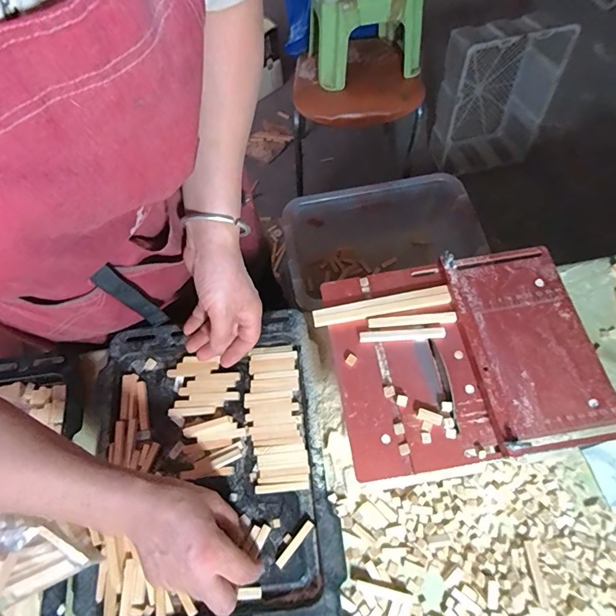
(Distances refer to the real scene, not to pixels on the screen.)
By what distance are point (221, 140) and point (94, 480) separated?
314 mm

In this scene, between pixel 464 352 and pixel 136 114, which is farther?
pixel 464 352

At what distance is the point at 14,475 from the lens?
0.991ft

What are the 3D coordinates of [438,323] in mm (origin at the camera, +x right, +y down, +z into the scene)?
(128, 15, 396)

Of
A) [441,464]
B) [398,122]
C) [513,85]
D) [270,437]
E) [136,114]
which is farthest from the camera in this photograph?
[398,122]

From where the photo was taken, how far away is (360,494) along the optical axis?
1.458 ft

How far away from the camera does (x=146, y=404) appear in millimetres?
499

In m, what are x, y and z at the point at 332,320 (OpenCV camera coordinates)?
(0.025, 0.012, 0.403)

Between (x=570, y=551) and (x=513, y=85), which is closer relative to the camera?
(x=570, y=551)

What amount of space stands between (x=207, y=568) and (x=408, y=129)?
5.020ft

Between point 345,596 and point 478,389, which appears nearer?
point 478,389

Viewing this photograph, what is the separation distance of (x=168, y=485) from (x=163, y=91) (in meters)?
0.32

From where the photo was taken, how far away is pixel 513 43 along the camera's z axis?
1124 mm

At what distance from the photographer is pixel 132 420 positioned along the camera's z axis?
0.48 metres

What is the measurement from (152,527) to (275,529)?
14.0cm

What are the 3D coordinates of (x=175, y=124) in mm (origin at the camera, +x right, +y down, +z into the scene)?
(-86, -119, 260)

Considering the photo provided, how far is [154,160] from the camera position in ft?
0.88

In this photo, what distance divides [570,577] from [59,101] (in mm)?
570

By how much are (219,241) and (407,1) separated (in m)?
0.93

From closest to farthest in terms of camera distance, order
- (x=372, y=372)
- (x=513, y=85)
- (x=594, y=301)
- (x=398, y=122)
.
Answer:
(x=372, y=372), (x=594, y=301), (x=513, y=85), (x=398, y=122)

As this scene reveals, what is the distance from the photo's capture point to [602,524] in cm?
42.3

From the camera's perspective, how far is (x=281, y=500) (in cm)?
45.1

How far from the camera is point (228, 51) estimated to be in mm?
339
